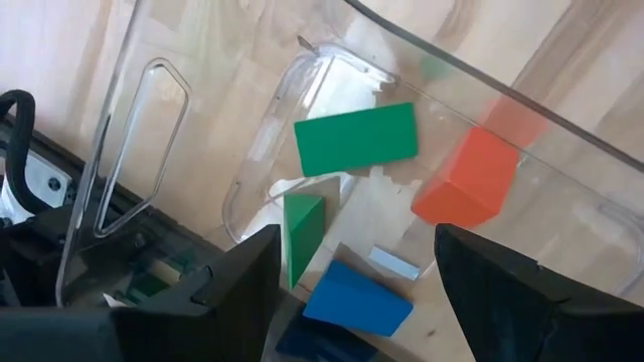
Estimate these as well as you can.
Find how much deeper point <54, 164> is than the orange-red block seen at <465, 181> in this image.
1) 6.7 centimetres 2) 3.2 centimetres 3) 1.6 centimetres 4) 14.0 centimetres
1)
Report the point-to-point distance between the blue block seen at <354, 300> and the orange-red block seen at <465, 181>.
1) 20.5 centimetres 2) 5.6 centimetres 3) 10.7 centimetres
3)
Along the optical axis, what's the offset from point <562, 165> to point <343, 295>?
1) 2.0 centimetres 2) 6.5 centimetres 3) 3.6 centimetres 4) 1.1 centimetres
3)
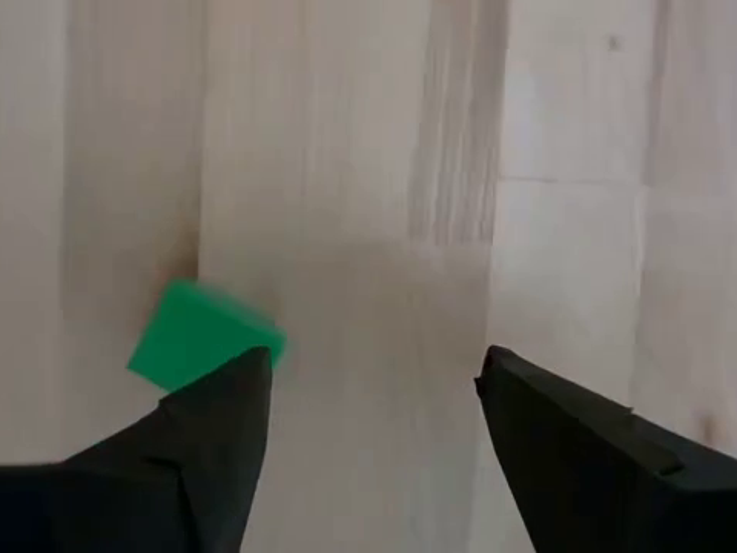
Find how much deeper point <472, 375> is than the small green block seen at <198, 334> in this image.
2.4 centimetres
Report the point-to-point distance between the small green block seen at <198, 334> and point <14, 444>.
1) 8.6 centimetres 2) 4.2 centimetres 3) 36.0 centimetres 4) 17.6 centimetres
1)
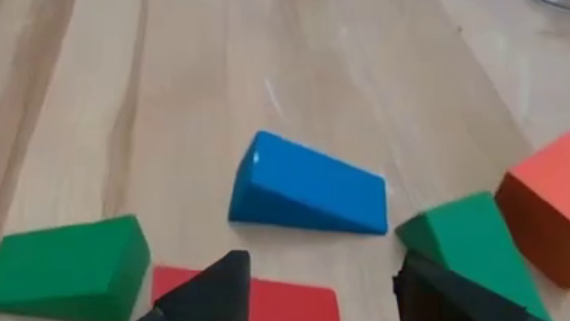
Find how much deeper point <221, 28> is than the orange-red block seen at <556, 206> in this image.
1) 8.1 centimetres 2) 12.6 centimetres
2)
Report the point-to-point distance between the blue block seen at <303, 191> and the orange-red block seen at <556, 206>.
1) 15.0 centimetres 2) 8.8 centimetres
2)
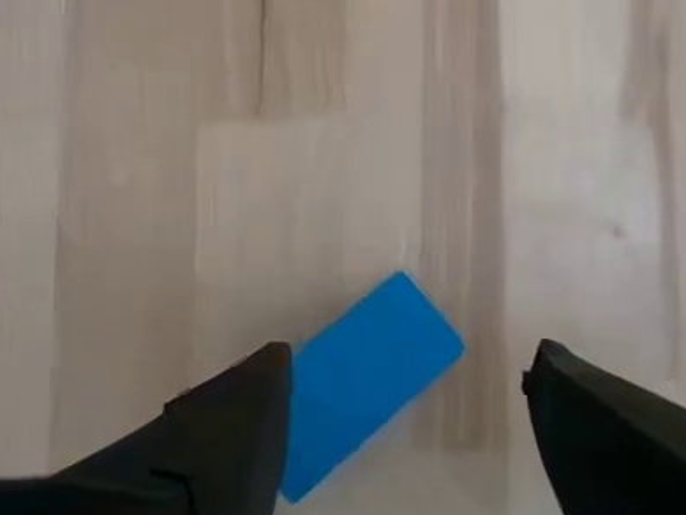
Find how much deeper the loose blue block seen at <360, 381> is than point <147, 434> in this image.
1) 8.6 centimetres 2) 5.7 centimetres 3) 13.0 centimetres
1)
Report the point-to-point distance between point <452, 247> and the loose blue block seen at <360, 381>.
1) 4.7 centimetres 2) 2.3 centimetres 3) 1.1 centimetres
1)
